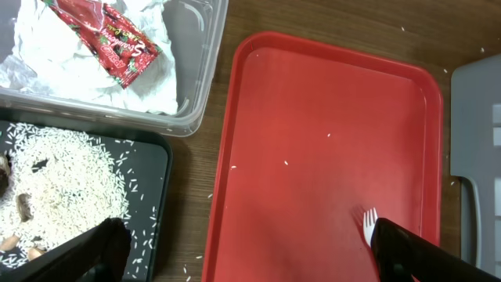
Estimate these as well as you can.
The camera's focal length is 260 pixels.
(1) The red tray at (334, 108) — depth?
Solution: 33.7 cm, roughly.
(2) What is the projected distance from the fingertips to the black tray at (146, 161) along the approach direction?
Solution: That'd be 17.5 cm.
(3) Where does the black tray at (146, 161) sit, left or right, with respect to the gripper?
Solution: The black tray at (146, 161)? left.
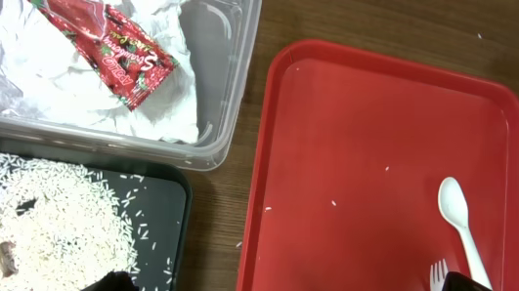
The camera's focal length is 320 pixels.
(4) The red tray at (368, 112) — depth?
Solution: 33.4 cm, roughly.
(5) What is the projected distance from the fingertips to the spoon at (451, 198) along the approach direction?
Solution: That'd be 21.5 cm.
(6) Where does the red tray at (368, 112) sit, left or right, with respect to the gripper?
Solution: The red tray at (368, 112)? right.
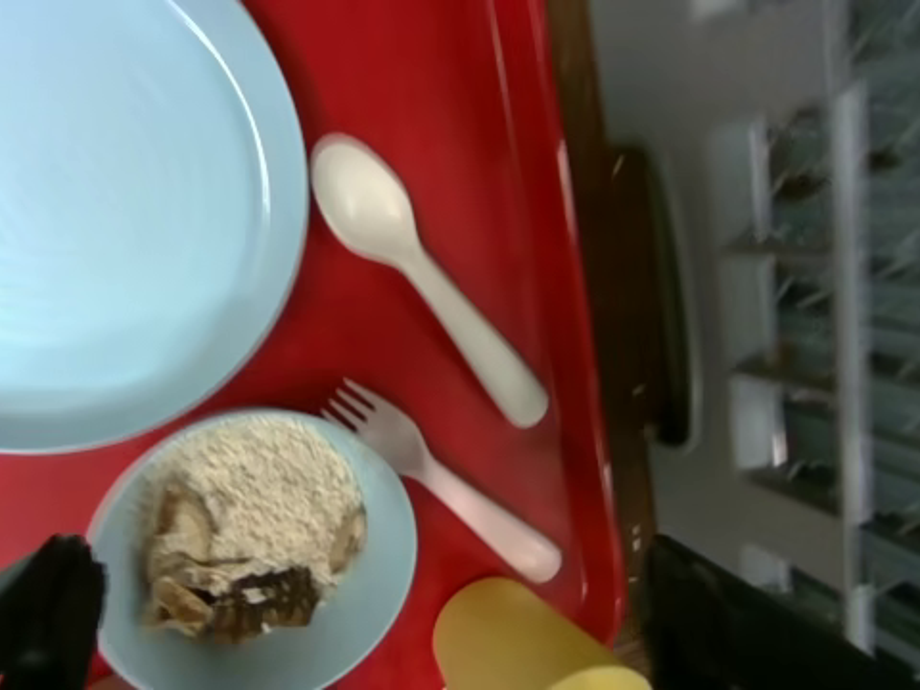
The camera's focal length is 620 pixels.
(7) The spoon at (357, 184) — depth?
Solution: 24.6 cm, roughly.
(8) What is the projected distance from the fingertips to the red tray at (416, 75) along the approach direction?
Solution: That'd be 20.9 cm.
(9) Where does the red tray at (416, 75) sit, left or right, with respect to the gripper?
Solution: The red tray at (416, 75)? right.
